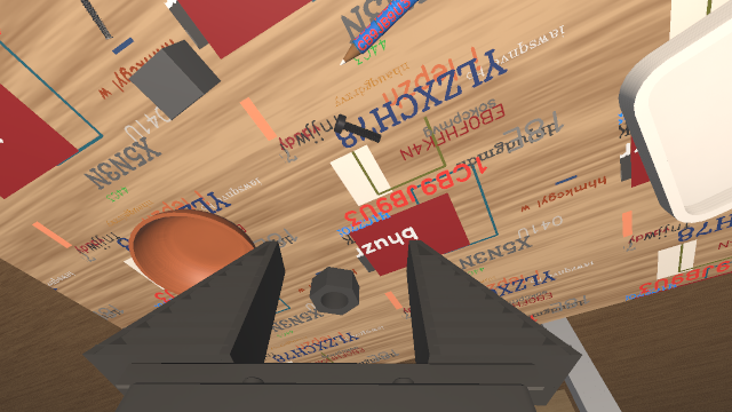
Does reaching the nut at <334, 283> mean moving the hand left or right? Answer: Left.
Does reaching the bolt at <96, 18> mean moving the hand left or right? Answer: Left.
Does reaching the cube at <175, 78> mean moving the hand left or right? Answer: Left.
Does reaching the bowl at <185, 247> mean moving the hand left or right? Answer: Left.
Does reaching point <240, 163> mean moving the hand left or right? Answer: Left.
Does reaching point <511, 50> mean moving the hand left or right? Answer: Right.
